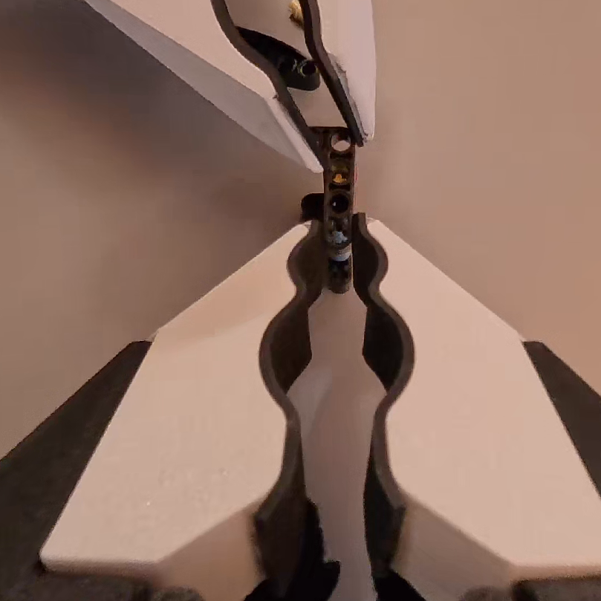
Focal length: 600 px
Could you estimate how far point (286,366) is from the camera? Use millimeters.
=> 104 mm
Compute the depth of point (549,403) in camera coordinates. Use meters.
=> 0.08 m
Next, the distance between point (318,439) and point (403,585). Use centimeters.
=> 5 cm
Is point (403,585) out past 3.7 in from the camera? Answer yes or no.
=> Yes
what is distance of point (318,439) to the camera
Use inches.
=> 7 in
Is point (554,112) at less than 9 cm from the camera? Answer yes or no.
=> No
